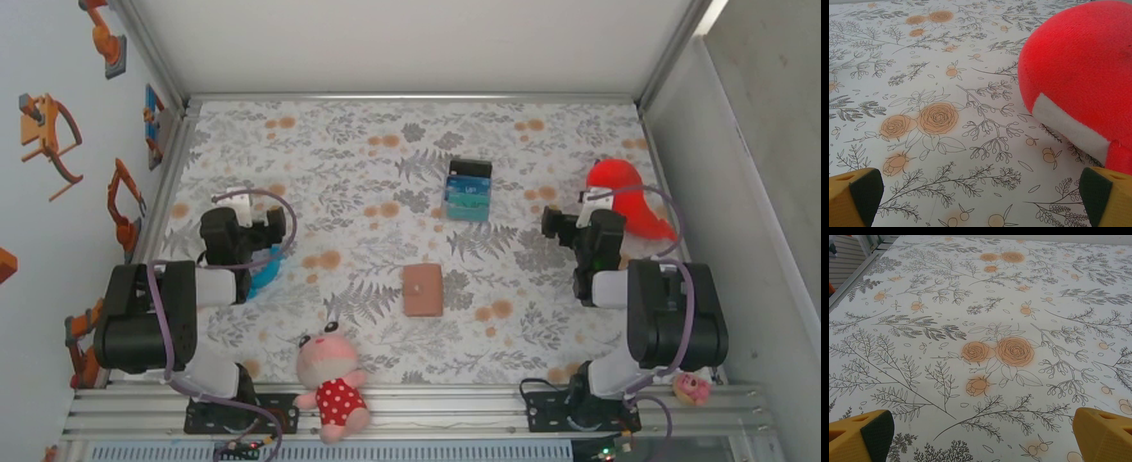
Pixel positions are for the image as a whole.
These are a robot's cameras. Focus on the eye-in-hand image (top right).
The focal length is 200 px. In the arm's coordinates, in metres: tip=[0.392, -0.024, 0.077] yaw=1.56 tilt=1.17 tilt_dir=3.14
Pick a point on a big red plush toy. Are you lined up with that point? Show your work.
Big red plush toy: at (1086, 70)
Where the gripper would land if lowered vertically: (984, 211)
Error right in the image ~ 0.062 m
Error up in the image ~ 0.056 m
Image right, in the arm's axes = (cos(yaw), sin(yaw)) = (cos(1.56), sin(1.56)) = (0.011, 1.000)
Image up, in the arm's axes = (-sin(yaw), cos(yaw)) = (-1.000, 0.011)
Move = error right * image right + error up * image up = 0.062 * (0.011, 1.000) + 0.056 * (-1.000, 0.011) = (-0.055, 0.063) m
New position = tip + move = (0.392, -0.024) + (-0.055, 0.063) = (0.337, 0.039) m
Distance to move = sqrt((-0.055)**2 + 0.063**2) = 0.084 m
Lined up (within 0.02 m)? 0.084 >= 0.02, so no
